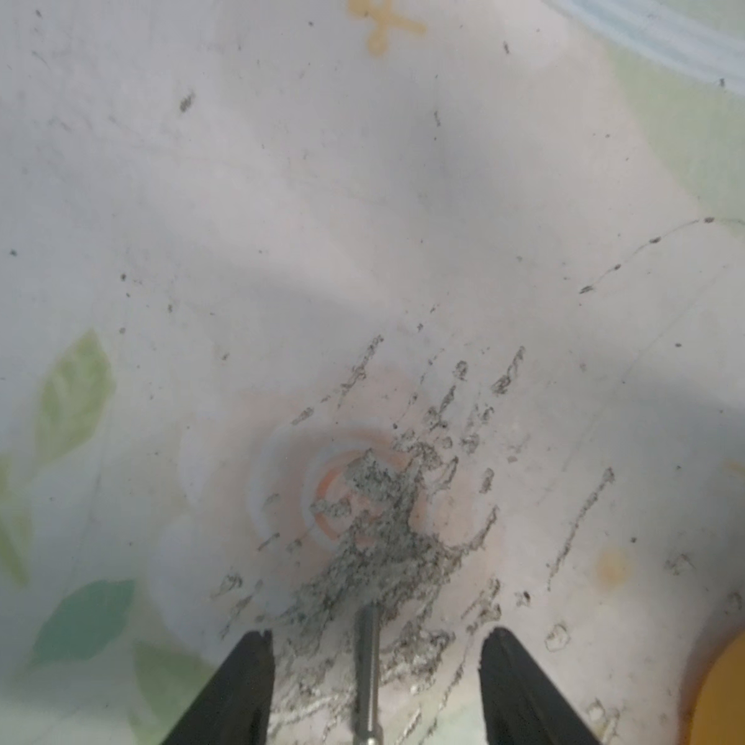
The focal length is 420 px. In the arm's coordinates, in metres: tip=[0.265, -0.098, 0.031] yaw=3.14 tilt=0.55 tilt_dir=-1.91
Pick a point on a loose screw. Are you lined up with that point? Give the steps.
Loose screw: pixel (365, 670)
Going straight down, the gripper lands at: (360, 595)
Error right in the picture: about 0.002 m
Error up in the picture: about -0.020 m
Picture right, in the arm's axes = (cos(yaw), sin(yaw)) = (cos(3.14), sin(3.14)) = (-1.000, 0.002)
Picture up, in the arm's axes = (-sin(yaw), cos(yaw)) = (-0.002, -1.000)
Move = error right * picture right + error up * picture up = 0.002 * (-1.000, 0.002) + (-0.020) * (-0.002, -1.000) = (-0.002, 0.020) m
New position = tip + move = (0.265, -0.098) + (-0.002, 0.020) = (0.263, -0.078) m
Distance to move = sqrt((-0.002)^2 + 0.020^2) = 0.02010 m
Lined up (within 0.02 m)? 0.02010 >= 0.02, so no
